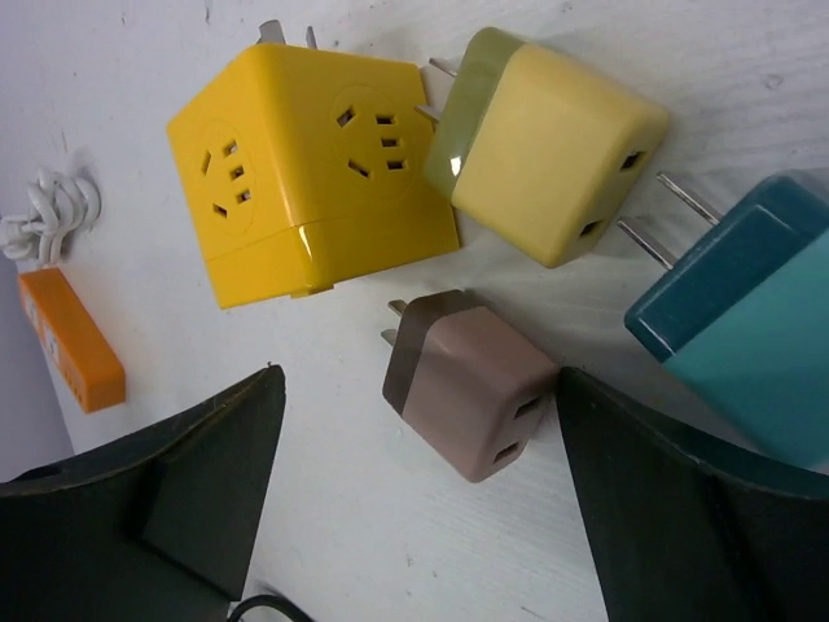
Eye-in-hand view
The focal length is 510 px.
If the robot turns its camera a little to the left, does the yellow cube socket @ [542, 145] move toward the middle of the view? no
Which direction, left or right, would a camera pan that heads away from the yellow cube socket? left
